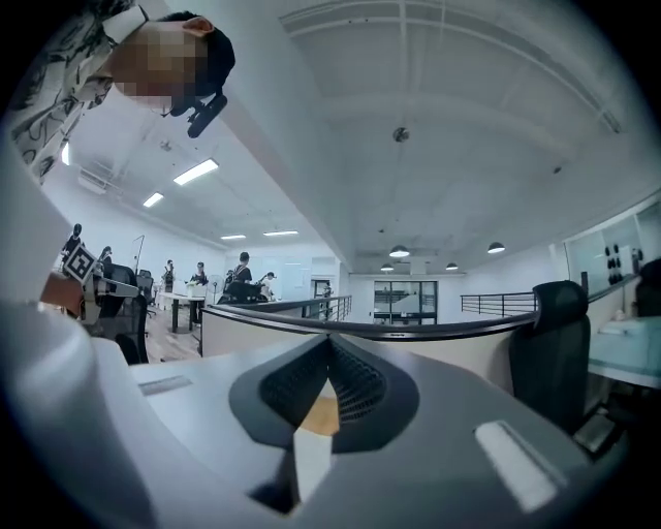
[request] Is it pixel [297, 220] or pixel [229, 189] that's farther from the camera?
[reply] pixel [297, 220]
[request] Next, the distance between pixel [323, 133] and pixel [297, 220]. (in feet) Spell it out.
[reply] twelve feet
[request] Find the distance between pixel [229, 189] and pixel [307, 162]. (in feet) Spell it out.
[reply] eleven feet
